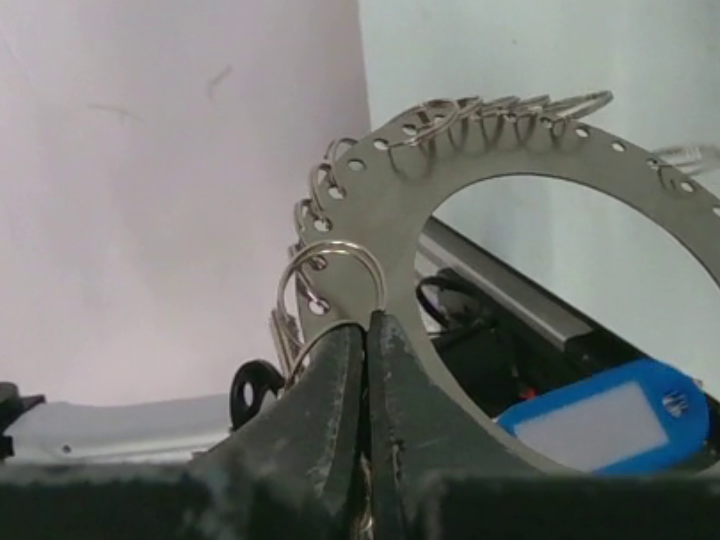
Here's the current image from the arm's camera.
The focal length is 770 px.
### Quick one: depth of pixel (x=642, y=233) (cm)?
36.1 cm

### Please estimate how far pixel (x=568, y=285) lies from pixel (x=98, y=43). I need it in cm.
44.3 cm

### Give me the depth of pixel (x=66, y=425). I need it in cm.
47.8 cm

